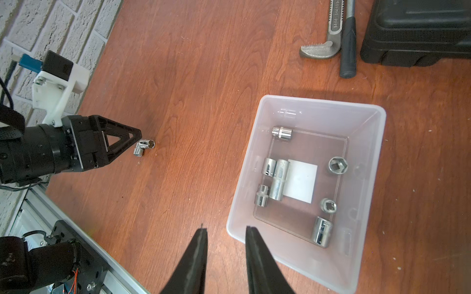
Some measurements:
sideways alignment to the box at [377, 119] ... Right by 13.0 cm.
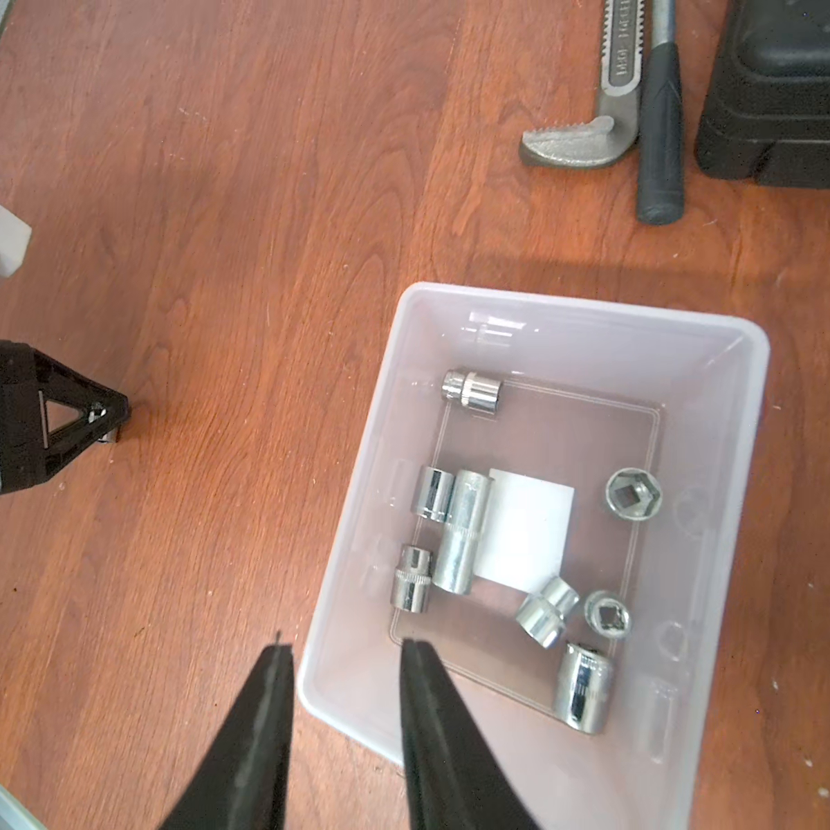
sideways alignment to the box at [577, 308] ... Right by 7.3 cm.
